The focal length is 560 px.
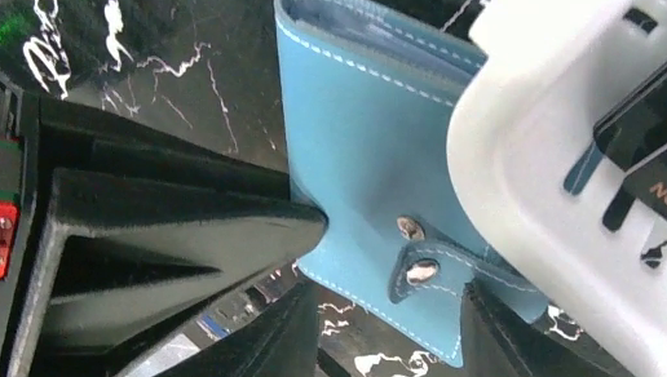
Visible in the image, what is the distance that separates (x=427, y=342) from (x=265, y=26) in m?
0.108

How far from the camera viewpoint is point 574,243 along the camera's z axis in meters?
0.091

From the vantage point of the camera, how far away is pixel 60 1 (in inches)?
8.85

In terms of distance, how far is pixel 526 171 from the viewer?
0.088 metres

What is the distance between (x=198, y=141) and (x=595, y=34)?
0.591 feet

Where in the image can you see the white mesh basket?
(544, 159)

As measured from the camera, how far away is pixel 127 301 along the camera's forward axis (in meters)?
0.155

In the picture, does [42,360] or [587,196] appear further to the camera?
[42,360]

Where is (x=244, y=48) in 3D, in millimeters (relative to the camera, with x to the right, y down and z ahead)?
(-26, -42, 173)

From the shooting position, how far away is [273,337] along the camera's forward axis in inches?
3.97

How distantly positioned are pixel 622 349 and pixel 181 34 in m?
0.158

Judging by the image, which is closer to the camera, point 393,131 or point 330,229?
point 393,131

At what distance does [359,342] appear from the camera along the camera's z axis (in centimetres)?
24.6

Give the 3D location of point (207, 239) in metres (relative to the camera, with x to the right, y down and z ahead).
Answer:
(-0.034, 0.014, 0.157)

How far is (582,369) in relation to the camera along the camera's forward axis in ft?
0.260

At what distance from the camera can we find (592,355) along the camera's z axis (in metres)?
0.158

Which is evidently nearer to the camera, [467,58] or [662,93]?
[662,93]

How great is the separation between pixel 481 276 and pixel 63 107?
0.125 m
